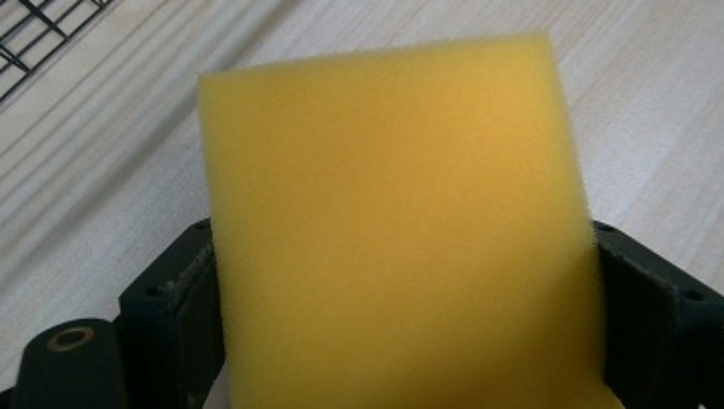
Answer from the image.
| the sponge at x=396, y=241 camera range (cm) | 7.7 |
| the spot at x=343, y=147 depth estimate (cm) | 7.9 |
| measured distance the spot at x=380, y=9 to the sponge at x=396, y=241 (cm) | 8.1 |
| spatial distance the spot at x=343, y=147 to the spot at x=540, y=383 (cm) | 5.5 |
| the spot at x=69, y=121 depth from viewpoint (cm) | 11.5 |
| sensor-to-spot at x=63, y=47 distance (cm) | 11.8 |
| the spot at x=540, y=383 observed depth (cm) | 7.7 |
